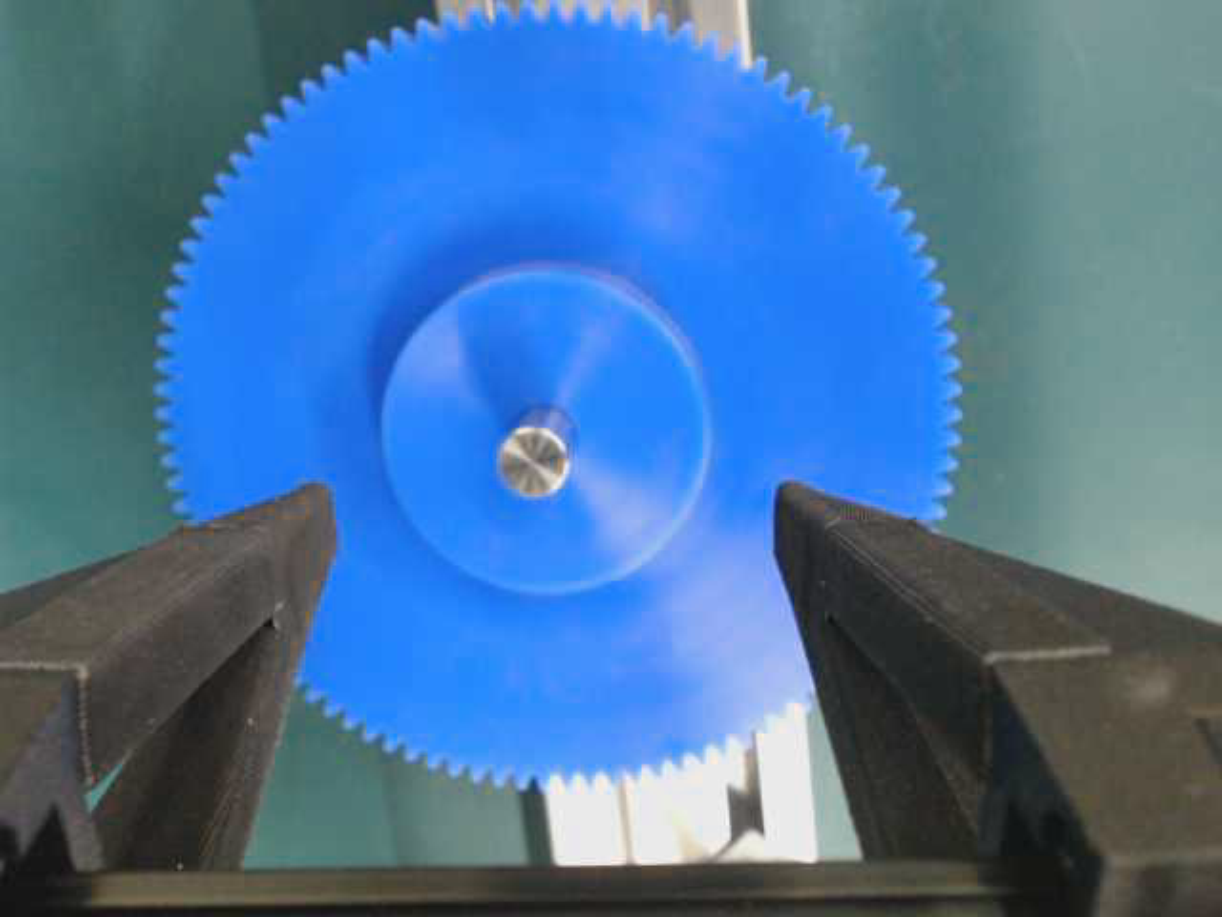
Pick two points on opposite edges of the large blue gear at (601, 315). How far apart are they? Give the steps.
True span ≈ 14.6 cm
Endpoints: (323, 694), (775, 80)
Span in pixels = √((775 − 323)² + (694 − 80)²) = 762 px
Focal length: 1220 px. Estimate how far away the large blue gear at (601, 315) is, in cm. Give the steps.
Distance = focal length × true span ÷ span in pixels = 1220 × 14.6 ÷ 762 = 23.4 cm
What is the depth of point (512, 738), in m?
0.24
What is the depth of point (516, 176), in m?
0.22
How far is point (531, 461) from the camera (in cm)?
20.4
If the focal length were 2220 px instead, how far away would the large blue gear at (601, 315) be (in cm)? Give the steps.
Distance = focal length × true span ÷ span in pixels = 2220 × 14.6 ÷ 762 = 42.5 cm
